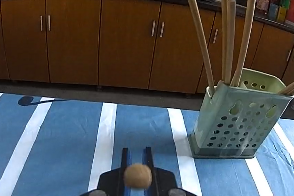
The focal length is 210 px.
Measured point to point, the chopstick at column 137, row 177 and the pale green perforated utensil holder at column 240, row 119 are 246 mm apart.
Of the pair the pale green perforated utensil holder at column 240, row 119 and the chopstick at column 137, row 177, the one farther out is the pale green perforated utensil holder.
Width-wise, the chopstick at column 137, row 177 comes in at 13 mm.
